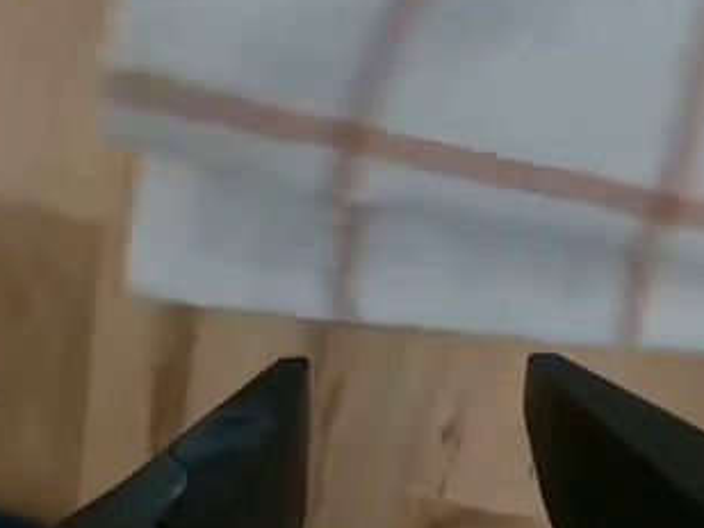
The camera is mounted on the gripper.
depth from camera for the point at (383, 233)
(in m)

0.163 metres

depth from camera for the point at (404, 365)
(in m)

0.174 metres

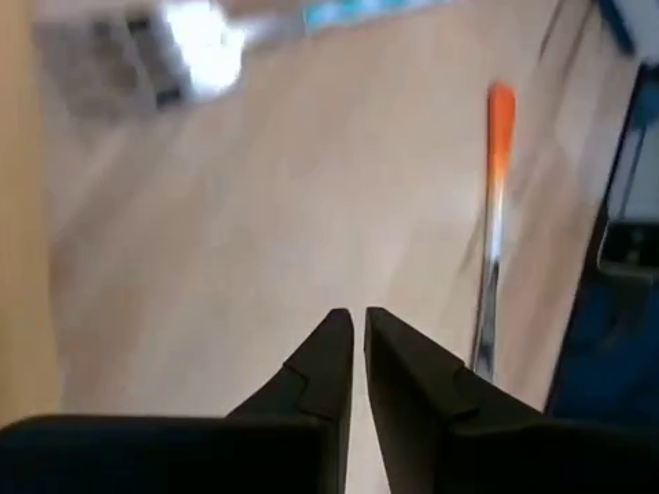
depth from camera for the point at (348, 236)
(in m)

0.191 metres

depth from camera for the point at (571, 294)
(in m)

0.348 metres

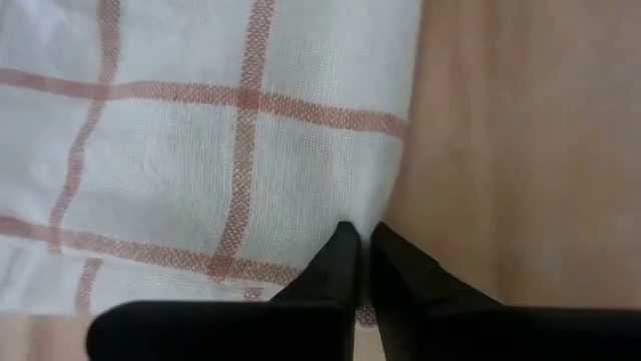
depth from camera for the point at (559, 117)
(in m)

0.096 metres

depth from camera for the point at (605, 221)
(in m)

0.091 metres

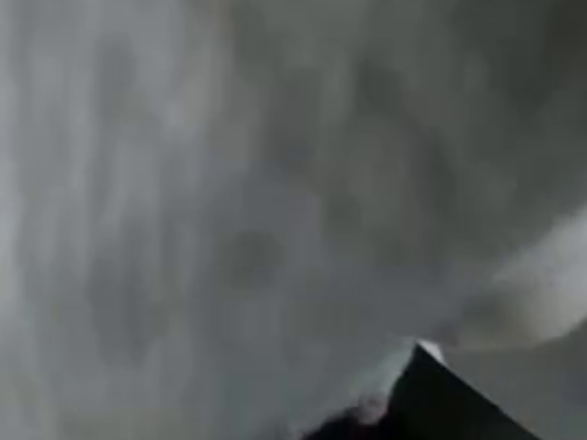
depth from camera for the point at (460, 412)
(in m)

0.072 metres

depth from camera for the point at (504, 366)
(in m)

0.256 metres

